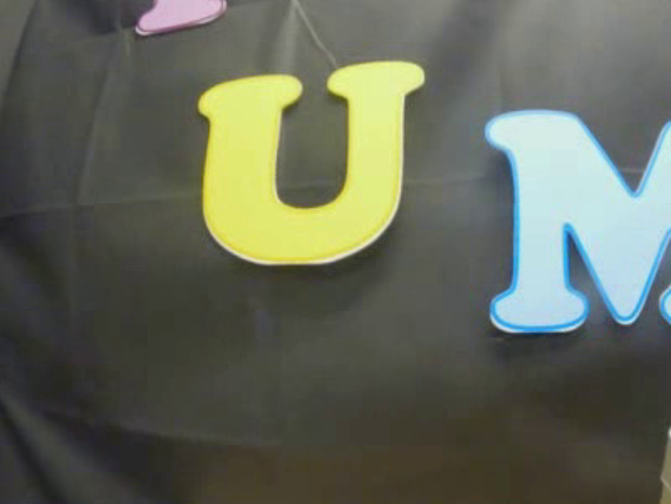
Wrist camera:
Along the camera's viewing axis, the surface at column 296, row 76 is 80.0 centimetres out.
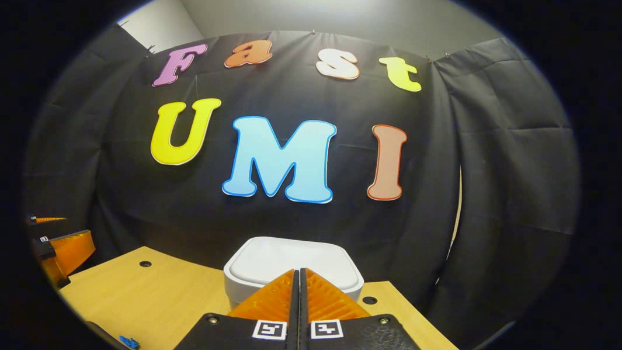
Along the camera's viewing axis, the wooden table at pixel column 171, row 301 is 26.8 centimetres out.
